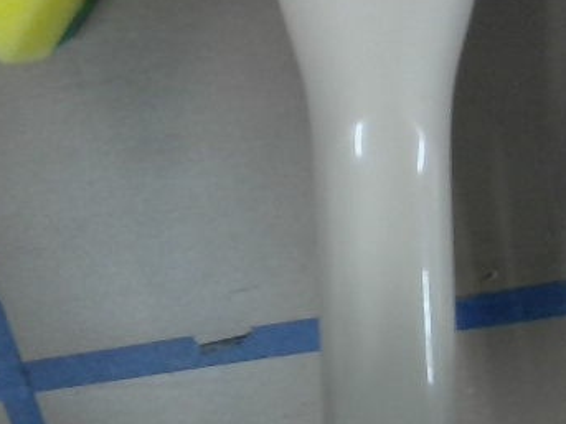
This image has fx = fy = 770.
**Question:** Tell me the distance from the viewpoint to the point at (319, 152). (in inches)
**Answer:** 4.9 inches or so.

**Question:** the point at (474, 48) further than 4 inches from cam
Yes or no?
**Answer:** Yes

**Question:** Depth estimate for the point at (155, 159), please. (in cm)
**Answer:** It's about 19.2 centimeters away.

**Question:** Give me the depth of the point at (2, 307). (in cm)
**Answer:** I'd say 21.1 centimeters.

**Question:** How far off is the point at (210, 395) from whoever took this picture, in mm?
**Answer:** 214 millimeters from the camera.

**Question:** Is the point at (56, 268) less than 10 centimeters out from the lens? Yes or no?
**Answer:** No

